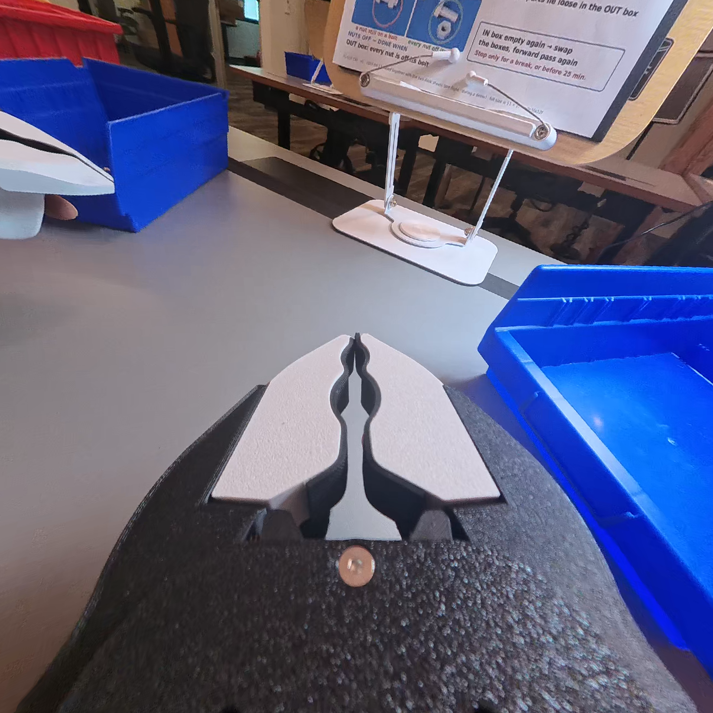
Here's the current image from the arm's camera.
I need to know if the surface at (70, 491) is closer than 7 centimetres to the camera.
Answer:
Nope
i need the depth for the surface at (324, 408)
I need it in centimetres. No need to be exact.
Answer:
Around 9 centimetres.
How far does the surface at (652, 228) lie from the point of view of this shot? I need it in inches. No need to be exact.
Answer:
It's 57 inches away.
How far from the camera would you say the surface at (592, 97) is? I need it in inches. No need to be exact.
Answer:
I'd say 10 inches.
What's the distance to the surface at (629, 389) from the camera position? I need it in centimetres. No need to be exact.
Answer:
It's 29 centimetres away.
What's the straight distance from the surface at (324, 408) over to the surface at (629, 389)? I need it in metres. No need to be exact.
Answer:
I'd say 0.34 metres.
